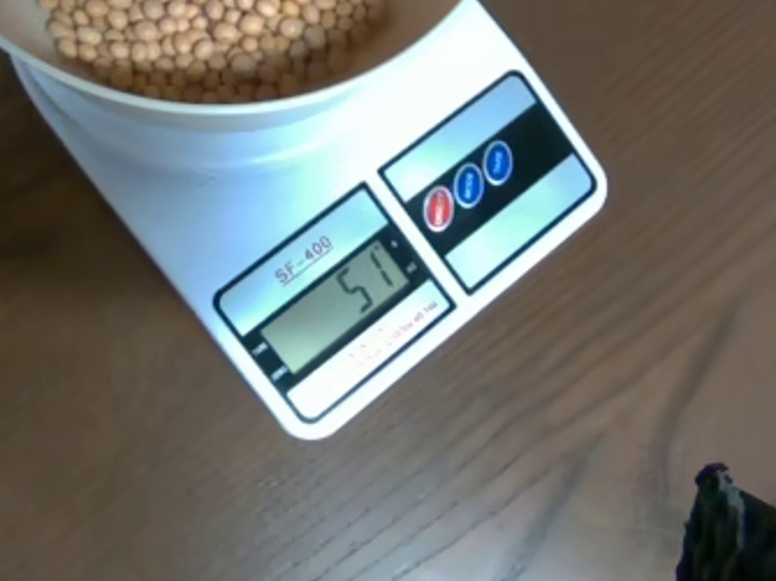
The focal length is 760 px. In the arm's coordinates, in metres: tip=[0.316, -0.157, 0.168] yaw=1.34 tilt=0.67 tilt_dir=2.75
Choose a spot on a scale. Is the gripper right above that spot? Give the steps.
Scale: at (376, 285)
Going straight down, the gripper lands at: (268, 456)
Gap right in the picture ≈ 0.036 m
Gap up in the picture ≈ 0.059 m
Picture right, in the arm's axes = (cos(yaw), sin(yaw)) = (cos(1.34), sin(1.34)) = (0.229, 0.973)
Picture up, in the arm's axes = (-sin(yaw), cos(yaw)) = (-0.973, 0.229)
Move = gap right × picture right + gap up × picture up = 0.036 × (0.229, 0.973) + 0.059 × (-0.973, 0.229) = (-0.049, 0.049) m
New position = tip + move = (0.316, -0.157) + (-0.049, 0.049) = (0.267, -0.108) m
Distance to move = √((-0.049)² + 0.049²) = 0.069 m
Lined up (within 0.02 m)? 0.069 ≥ 0.02, so no
